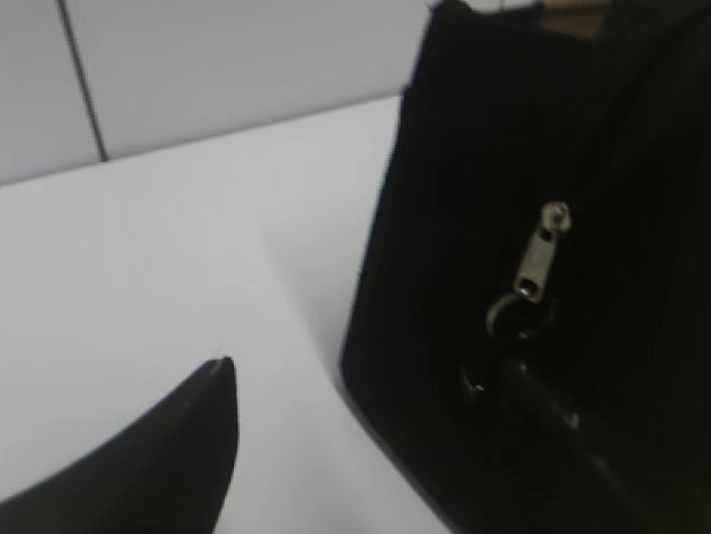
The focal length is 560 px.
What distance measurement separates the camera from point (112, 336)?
12.08 inches

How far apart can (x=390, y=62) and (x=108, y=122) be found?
0.278 metres

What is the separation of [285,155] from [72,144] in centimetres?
17.4

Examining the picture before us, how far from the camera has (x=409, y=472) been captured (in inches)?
10.10

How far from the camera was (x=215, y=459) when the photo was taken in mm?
105

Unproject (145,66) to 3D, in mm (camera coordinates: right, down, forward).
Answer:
(-173, -165, 461)

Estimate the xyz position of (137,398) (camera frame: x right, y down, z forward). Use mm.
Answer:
(-106, 64, 276)

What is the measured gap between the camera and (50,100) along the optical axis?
439 mm

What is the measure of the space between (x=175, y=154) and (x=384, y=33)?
0.783ft

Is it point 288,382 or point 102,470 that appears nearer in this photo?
point 102,470

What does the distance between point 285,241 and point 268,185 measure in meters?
0.073

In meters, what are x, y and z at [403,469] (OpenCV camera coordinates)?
(0.022, 0.092, 0.258)

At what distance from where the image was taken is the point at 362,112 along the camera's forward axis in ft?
1.731

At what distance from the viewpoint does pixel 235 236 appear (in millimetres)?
388

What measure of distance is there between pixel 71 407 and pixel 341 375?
0.423 feet

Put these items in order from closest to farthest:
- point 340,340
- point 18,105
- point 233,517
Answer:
point 233,517 → point 340,340 → point 18,105

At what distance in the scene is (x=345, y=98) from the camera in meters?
0.571

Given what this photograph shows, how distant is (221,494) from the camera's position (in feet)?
0.361

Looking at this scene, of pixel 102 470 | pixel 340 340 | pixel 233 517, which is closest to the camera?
pixel 102 470

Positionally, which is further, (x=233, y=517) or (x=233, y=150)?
(x=233, y=150)

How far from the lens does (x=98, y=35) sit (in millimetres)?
431

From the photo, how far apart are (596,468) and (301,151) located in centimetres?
42.6
